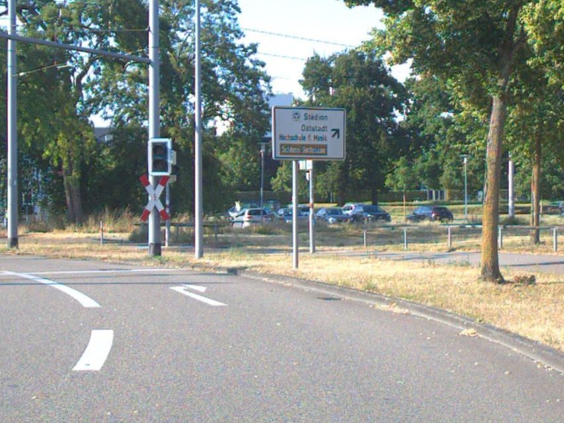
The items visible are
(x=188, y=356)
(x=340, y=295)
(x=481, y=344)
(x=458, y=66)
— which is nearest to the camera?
(x=188, y=356)

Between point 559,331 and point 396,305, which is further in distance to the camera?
point 396,305

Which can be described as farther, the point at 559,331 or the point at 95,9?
the point at 95,9

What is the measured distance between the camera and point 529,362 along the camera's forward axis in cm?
1023

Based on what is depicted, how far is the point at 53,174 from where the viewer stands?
5882cm

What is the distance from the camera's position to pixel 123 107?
56492mm

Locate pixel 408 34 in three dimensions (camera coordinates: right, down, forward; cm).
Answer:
(229, -307, 1938)

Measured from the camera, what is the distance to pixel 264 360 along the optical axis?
1028 centimetres

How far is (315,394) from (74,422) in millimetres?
2013

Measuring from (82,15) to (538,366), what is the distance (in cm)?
3985

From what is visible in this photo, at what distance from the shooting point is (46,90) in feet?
169

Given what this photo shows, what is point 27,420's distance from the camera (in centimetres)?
754

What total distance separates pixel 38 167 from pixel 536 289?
4481 cm

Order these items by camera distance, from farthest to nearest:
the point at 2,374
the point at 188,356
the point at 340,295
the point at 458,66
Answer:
the point at 458,66, the point at 340,295, the point at 188,356, the point at 2,374

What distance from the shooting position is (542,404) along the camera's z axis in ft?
26.6

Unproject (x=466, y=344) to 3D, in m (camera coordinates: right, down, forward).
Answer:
(1.97, 1.35, 11.48)

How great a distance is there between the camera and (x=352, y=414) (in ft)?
25.5

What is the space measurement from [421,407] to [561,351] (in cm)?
272

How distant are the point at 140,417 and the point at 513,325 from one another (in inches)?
231

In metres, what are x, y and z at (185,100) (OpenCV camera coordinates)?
(-5.08, -5.56, 56.16)

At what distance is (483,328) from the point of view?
41.0 feet

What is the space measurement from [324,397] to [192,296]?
9.62m

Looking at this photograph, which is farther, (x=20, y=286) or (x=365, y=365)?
(x=20, y=286)
